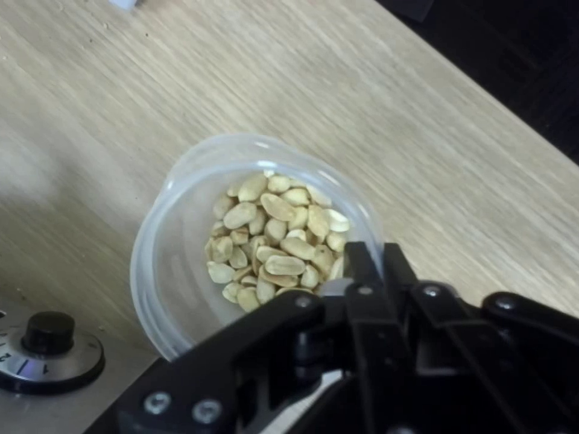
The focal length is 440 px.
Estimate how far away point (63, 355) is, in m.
0.201
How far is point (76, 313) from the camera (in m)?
0.259
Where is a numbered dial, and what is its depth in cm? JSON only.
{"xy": [47, 334], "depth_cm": 19.7}
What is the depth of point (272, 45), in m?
0.211
